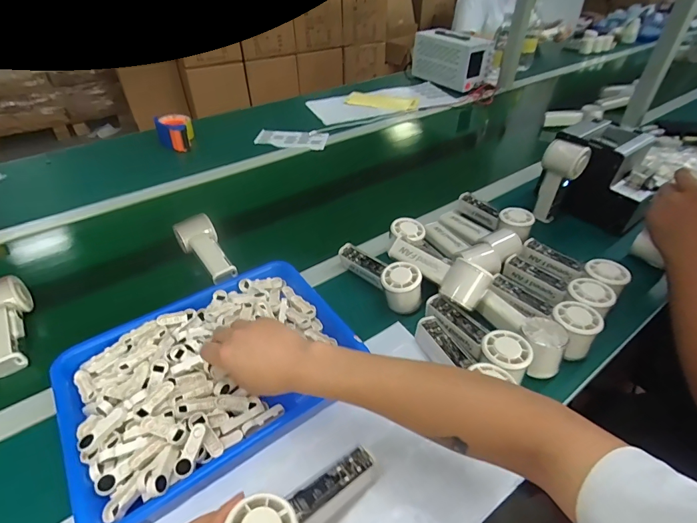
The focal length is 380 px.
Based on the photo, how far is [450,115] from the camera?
1392 millimetres

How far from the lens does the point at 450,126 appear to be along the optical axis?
1424 mm

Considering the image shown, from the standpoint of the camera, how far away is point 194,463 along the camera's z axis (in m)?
0.389

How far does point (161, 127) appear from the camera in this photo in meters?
0.992

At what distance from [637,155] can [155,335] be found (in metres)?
0.844

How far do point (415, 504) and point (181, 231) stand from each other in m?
0.534

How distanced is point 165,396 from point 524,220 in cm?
59.8

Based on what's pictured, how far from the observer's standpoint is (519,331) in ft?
1.594

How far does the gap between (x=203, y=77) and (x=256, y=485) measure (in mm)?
2610

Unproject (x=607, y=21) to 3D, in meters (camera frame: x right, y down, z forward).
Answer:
(1.448, -1.347, 2.134)

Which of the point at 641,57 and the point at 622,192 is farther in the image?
the point at 641,57

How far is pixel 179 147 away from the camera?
0.984 meters

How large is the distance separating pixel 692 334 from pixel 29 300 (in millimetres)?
930

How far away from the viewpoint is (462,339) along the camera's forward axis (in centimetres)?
50.2

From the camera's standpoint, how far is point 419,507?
381 mm

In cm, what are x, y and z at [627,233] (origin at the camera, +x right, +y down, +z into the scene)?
(50.1, -5.1, 68.6)

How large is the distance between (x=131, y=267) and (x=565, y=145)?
82.4cm

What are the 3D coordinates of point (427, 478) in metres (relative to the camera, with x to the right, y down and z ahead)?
(0.082, 0.226, 0.397)

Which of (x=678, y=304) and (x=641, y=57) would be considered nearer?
(x=678, y=304)

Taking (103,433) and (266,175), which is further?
(266,175)

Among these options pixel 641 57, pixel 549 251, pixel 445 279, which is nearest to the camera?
pixel 445 279

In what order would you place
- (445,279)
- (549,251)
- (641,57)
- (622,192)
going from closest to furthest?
(445,279) → (549,251) → (622,192) → (641,57)

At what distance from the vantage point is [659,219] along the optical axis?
0.591 meters
